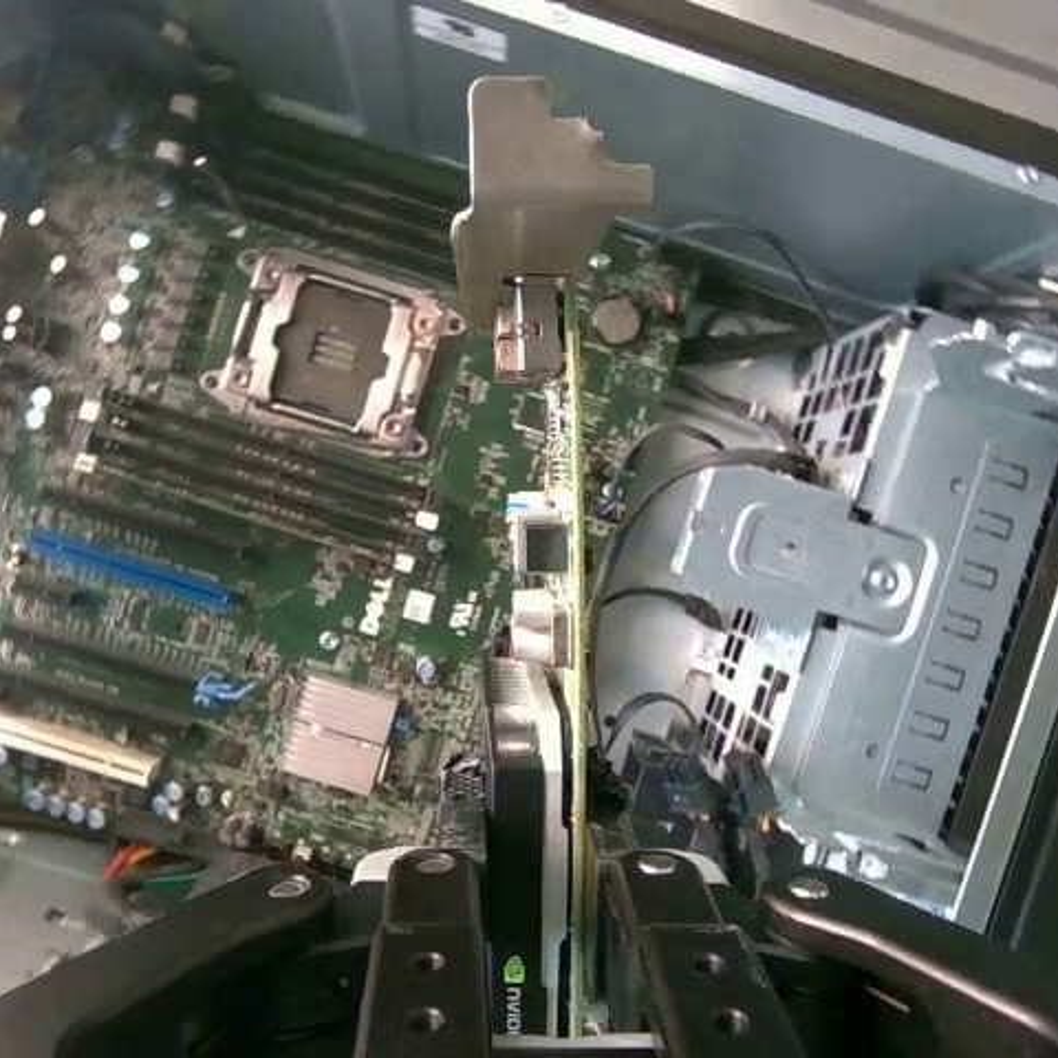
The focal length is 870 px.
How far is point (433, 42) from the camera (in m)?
0.279
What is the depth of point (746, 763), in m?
0.296
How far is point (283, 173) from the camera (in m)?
0.373
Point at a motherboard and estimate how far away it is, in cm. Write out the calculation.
Location: (239, 538)
Opposite edges: (205, 835), (353, 143)
Size in pixels = √((353 - 205)² + (835 - 143)²) = 708 px
Actual size ≈ 30.8 cm
Distance = focal length × actual size / size in pixels = 870 × 30.8 / 708 = 37.8 cm
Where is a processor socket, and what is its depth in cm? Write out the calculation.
Location: (338, 340)
Opposite edges: (238, 324), (426, 381)
Size in pixels = √((426 - 238)² + (381 - 324)²) = 196 px
Actual size ≈ 8.4 cm
Distance = focal length × actual size / size in pixels = 870 × 8.4 / 196 = 37.3 cm
